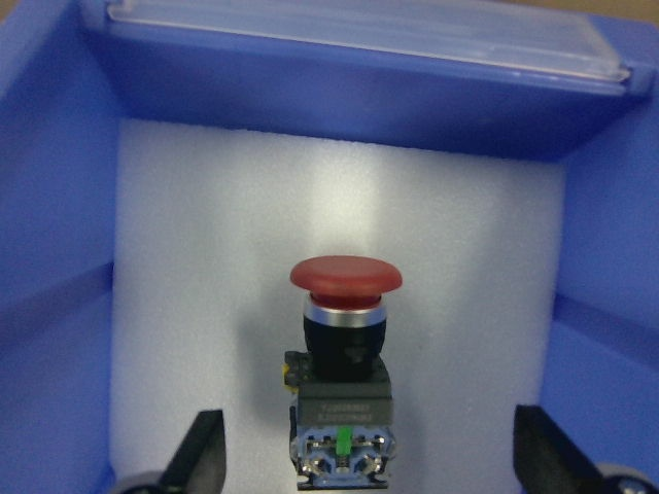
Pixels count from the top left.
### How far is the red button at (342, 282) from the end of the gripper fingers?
4.7 cm

